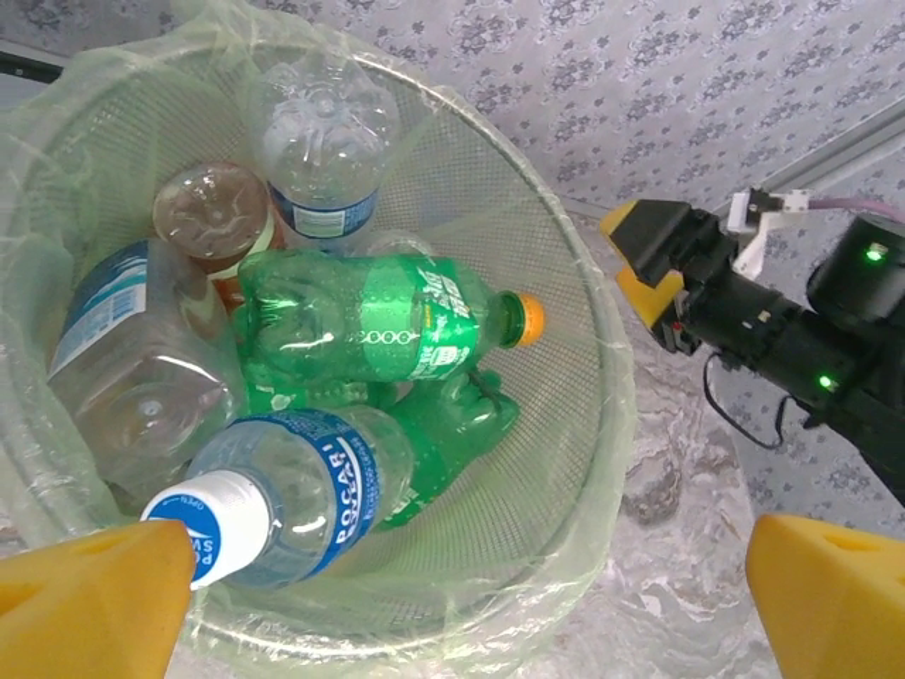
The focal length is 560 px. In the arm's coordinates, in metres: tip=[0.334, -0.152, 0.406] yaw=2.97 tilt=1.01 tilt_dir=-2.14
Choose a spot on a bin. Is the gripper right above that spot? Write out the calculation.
Bin: pixel (545, 423)
Going straight down, the gripper lands at: (283, 575)
Gap right in the image: about 0.140 m
Gap up in the image: about 0.083 m
Image right, in the arm's axes = (cos(yaw), sin(yaw)) = (cos(2.97), sin(2.97)) = (-0.985, 0.171)
Image up, in the arm's axes = (-sin(yaw), cos(yaw)) = (-0.171, -0.985)
Move = gap right * image right + gap up * image up = 0.140 * (-0.985, 0.171) + 0.083 * (-0.171, -0.985) = (-0.152, -0.058) m
New position = tip + move = (0.334, -0.152) + (-0.152, -0.058) = (0.182, -0.210) m
Distance to move = sqrt((-0.152)^2 + (-0.058)^2) = 0.163 m
Lined up (within 0.02 m)? 0.163 >= 0.02, so no
